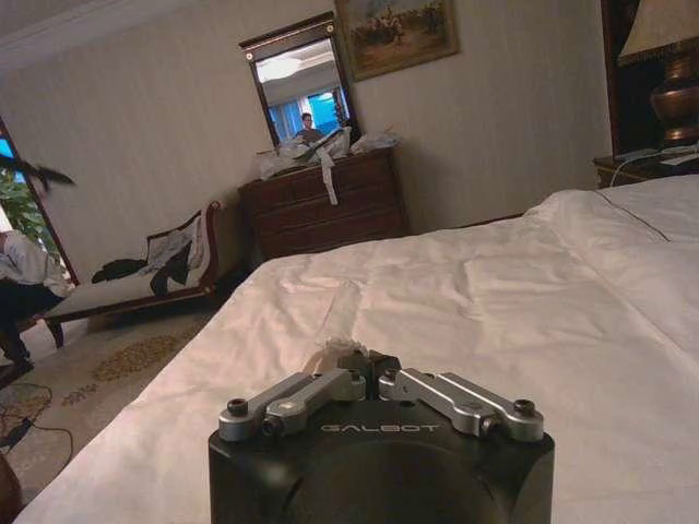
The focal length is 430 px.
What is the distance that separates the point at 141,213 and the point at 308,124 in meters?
1.791

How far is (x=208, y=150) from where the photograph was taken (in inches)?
144.32

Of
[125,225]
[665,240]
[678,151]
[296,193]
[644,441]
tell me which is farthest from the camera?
[125,225]

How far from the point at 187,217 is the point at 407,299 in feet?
10.698

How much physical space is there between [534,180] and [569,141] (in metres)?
0.375

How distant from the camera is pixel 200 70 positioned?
345.4 centimetres

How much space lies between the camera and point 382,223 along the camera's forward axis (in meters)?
3.139

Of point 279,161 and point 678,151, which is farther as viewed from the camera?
point 279,161

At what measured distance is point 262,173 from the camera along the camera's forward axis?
10.557ft

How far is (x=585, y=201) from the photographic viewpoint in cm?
126.4

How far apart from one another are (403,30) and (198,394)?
3140 millimetres

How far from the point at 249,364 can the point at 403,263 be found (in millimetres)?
624

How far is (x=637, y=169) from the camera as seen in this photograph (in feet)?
5.839

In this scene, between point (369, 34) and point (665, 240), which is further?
point (369, 34)

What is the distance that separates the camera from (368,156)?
118.04 inches

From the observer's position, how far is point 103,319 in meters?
4.069

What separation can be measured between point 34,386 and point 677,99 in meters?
4.078

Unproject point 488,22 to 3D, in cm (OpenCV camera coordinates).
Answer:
(105.3, -177.2, 307.9)

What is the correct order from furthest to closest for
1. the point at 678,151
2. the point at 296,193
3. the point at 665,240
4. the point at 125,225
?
the point at 125,225 → the point at 296,193 → the point at 678,151 → the point at 665,240

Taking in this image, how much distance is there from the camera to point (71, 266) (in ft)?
13.863

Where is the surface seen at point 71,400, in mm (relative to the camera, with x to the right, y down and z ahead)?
(-1638, 810, 2549)

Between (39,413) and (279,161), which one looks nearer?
(39,413)

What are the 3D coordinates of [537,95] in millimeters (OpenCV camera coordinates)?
(1460, -1283, 3191)
